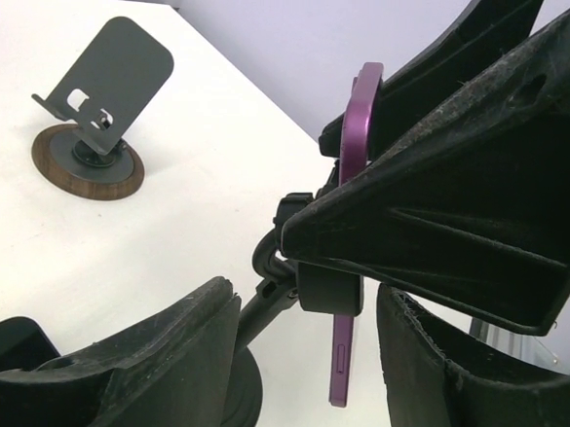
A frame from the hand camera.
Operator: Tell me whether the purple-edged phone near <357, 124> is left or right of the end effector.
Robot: Easy: right.
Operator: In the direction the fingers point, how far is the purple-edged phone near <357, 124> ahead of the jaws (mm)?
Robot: The purple-edged phone near <357, 124>: 20 mm.
